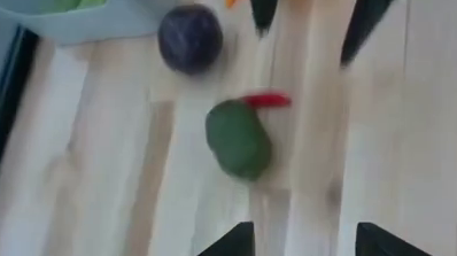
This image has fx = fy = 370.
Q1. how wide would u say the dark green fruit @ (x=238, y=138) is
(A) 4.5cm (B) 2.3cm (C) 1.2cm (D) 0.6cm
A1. (A) 4.5cm

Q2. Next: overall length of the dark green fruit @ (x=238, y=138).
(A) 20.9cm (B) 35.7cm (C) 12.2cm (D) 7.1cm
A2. (D) 7.1cm

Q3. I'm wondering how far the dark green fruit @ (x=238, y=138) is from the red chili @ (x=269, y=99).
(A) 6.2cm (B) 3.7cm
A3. (A) 6.2cm

